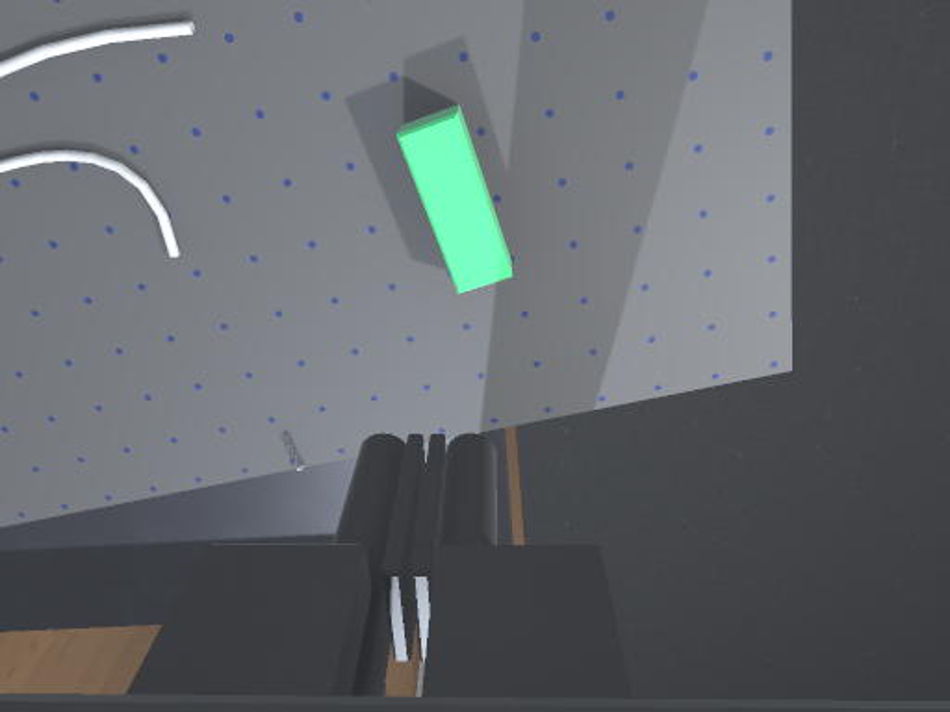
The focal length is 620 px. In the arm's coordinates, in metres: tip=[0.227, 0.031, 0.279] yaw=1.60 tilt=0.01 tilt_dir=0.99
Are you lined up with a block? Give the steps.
Block: at (455, 197)
Spot straight below the gripper: (464, 171)
Error right in the picture ≈ -0.004 m
Error up in the picture ≈ -0.012 m
Picture right, in the arm's axes = (cos(yaw), sin(yaw)) = (cos(1.60), sin(1.60)) = (-0.029, 1.000)
Picture up, in the arm's axes = (-sin(yaw), cos(yaw)) = (-1.000, -0.029)
Move = error right × picture right + error up × picture up = -0.004 × (-0.029, 1.000) + (-0.012) × (-1.000, -0.029) = (0.012, -0.004) m
Target = tip + move = (0.227, 0.031) + (0.012, -0.004) = (0.239, 0.027) m
Length of the move = √(0.012² + (-0.004)²) = 0.013 m
Lined up (within 0.02 m)? 0.013 < 0.02, so yes
